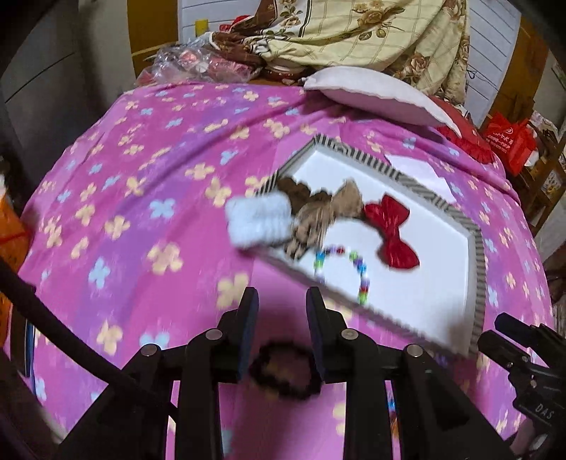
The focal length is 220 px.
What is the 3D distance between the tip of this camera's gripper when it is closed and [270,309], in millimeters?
89

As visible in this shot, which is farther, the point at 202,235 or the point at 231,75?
the point at 231,75

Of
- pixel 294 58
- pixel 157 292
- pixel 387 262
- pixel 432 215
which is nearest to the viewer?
pixel 157 292

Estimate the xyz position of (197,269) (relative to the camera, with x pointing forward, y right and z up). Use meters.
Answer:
(0.225, -0.094, -0.035)

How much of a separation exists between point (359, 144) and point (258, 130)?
201mm

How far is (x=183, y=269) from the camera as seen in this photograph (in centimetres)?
22.3

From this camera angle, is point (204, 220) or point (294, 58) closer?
point (204, 220)

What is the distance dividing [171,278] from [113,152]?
349mm

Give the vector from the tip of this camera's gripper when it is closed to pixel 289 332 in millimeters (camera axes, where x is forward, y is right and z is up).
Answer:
(69, 7, -58)

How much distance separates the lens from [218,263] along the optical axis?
232 millimetres

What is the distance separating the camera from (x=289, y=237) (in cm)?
22.6

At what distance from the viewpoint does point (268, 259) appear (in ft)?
0.742

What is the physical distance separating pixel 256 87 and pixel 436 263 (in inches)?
24.06

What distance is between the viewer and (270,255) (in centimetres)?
21.7

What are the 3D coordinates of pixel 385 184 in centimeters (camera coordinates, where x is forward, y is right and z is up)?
(32.5, 16.9, 8.8)

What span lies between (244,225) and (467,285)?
325mm

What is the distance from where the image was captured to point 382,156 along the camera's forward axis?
0.376 metres

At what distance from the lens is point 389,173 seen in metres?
0.308

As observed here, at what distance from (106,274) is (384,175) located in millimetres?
427

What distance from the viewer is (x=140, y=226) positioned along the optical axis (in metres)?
0.245

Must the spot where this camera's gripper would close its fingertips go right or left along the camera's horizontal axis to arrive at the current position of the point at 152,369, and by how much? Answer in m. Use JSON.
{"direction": "left", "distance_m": 0.045}

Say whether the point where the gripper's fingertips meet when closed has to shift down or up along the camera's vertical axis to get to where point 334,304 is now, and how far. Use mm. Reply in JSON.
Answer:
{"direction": "down", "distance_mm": 34}

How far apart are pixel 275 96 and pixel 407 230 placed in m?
0.450

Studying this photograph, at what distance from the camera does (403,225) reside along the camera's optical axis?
28.3 cm

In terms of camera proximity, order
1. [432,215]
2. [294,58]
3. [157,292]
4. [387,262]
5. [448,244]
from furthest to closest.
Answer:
[294,58] → [432,215] → [448,244] → [387,262] → [157,292]

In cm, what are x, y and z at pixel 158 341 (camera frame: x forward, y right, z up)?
(17.7, -12.7, -10.6)

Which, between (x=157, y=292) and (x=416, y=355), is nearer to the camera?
(x=416, y=355)
